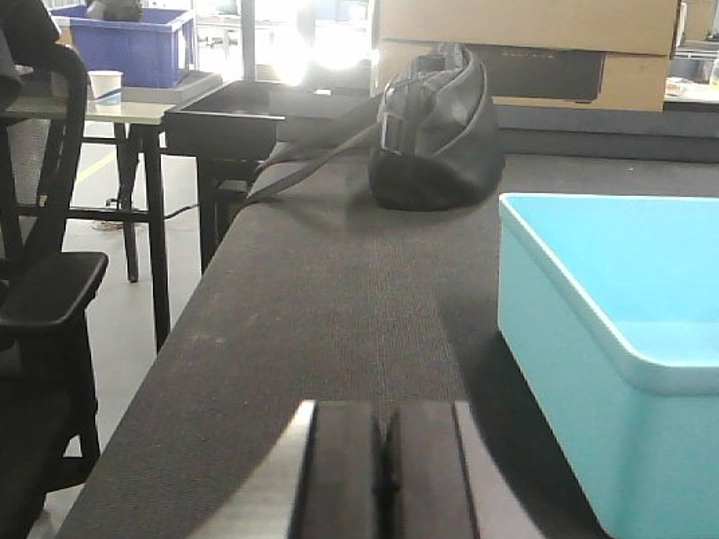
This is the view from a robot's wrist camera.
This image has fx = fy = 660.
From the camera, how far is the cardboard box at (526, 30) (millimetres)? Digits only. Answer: 1009
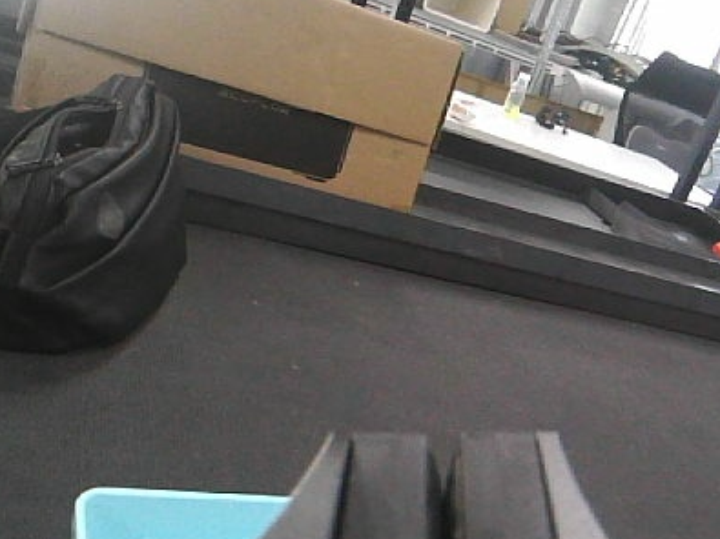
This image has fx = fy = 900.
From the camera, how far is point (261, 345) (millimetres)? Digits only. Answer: 870
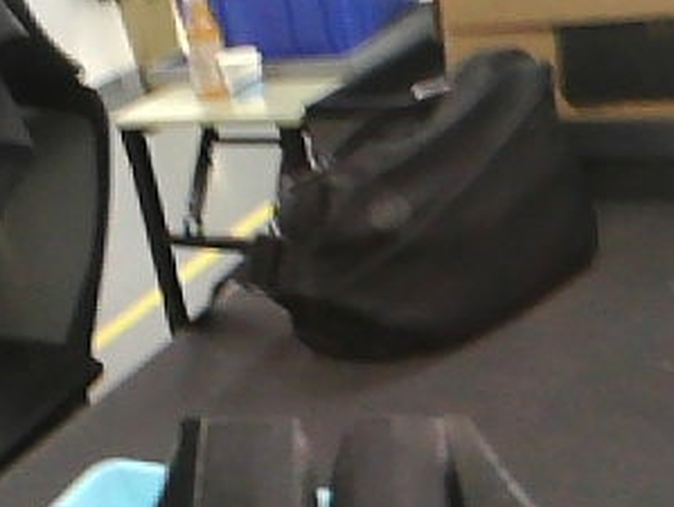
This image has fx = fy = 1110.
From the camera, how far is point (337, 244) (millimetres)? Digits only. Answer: 821
